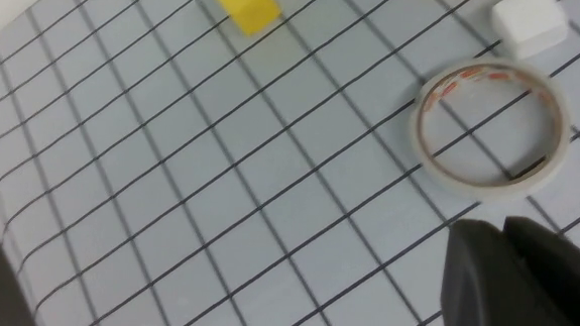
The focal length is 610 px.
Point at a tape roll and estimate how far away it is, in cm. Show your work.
Location: (483, 69)
Endpoints: (489, 58), (489, 200)
Apparent size = 200 - 58 = 142 px
True size ≈ 9.2 cm
Depth = focal length · true size / apparent size = 610 · 9.2 / 142 = 39.5 cm
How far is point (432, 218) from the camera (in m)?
0.385
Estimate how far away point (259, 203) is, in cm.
43.3
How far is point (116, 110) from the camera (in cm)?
52.0
